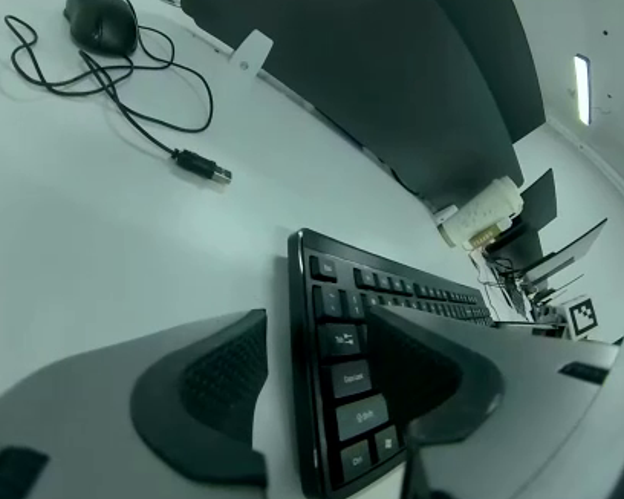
Prompt: Estimate the distance from the camera to the surface at (165,222). (in cm) Just the number.
Response: 11.2

Prompt: Who's closer to the camera, the keyboard seen at (347,365) or the surface at (201,98)?
Response: keyboard seen at (347,365)

Prompt: I'm trying to figure out if the surface at (482,169) or the surface at (280,360) is closer to the camera. Which?
Response: surface at (280,360)

Prompt: Looking at this photo, what's the depth of the surface at (360,130)? (in cm) Just the number.
Response: 36.3

Prompt: What is the true 3D distance from the surface at (360,130) to the keyboard seen at (347,365)? (in cm) Just the number.
Response: 37.0

Prompt: Can you tell me which is farther away, the surface at (311,354) or the surface at (496,306)?
Response: surface at (496,306)

Prompt: What is the distance between the surface at (311,354) and the surface at (482,169), measured point to point? (in cm) Just the number.
Response: 56.8

